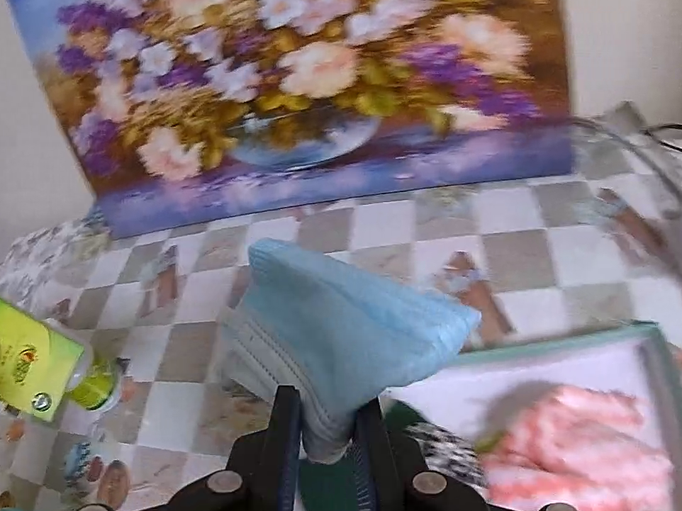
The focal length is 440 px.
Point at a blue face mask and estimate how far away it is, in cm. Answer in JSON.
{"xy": [341, 333], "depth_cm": 12.7}
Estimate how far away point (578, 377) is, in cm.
27.1
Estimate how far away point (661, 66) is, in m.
0.345
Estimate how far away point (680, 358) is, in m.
0.248
